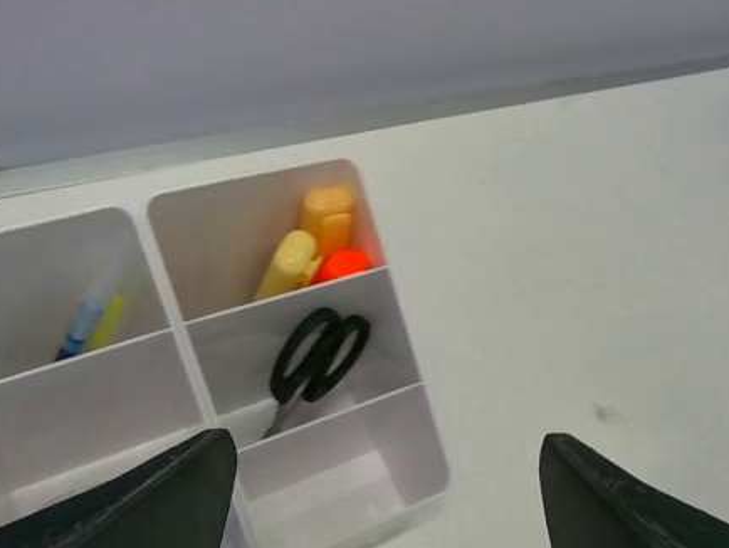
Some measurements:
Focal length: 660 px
**The scissors are on the left or the right of the end effector?**
left

**Report the distance the scissors lies ahead of the fingertips along the gripper's heading. Use centimetres. Just the number.**
12.0

**what's the forward distance to the white organizer tray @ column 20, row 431 from the fingertips along the approach axis
Use centimetres. Just the number.**
6.5

**In the left-right direction, how far is the white organizer tray from the fingers? Use centimetres. Just the number. Positive means right.**
-15.2

